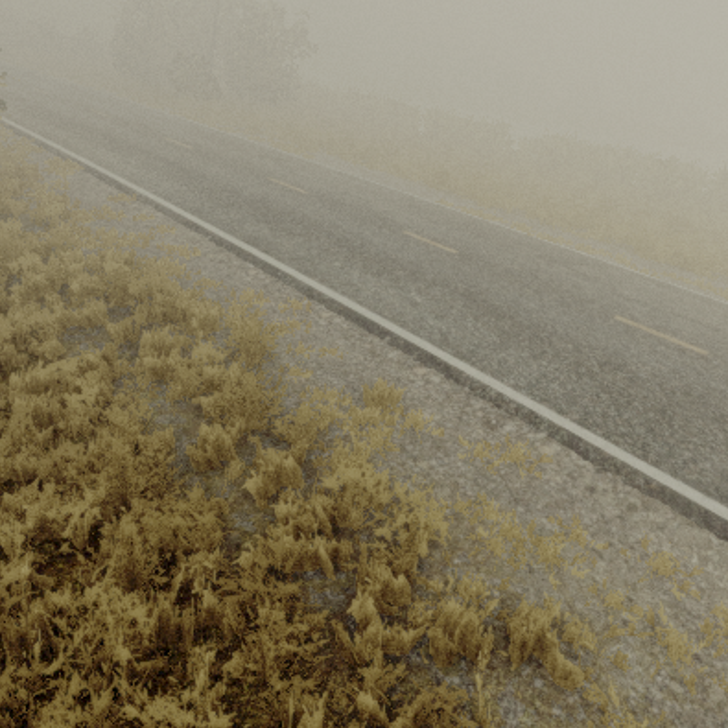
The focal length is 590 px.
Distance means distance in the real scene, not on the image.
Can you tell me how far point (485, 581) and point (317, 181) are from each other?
1348 cm

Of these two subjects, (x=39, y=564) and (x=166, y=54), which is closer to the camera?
(x=39, y=564)

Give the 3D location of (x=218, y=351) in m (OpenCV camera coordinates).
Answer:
(-1.87, -0.22, 7.77)

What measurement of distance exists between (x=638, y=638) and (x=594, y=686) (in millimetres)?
691

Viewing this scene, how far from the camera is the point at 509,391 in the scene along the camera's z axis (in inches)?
294

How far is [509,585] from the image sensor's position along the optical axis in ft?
16.4

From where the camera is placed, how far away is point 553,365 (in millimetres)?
8099

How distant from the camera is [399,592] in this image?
465cm

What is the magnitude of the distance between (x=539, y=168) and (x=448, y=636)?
23550 mm

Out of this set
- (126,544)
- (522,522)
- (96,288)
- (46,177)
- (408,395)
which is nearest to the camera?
(126,544)

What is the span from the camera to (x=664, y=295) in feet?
37.4

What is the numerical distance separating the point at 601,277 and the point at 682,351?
132 inches

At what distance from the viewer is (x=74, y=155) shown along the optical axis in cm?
1571

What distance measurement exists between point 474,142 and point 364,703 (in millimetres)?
29052

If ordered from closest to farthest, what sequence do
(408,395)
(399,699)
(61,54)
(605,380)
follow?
(399,699)
(408,395)
(605,380)
(61,54)

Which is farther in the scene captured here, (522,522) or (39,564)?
(522,522)

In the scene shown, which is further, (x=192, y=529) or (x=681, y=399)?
(x=681, y=399)

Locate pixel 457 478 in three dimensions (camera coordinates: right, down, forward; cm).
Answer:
(96, 110, 614)

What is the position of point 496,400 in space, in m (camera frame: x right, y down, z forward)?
(1.66, 0.41, 7.39)

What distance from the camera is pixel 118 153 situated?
16340mm

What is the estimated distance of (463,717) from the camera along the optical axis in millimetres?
3736

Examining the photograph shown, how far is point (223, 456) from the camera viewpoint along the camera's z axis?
5.97 metres
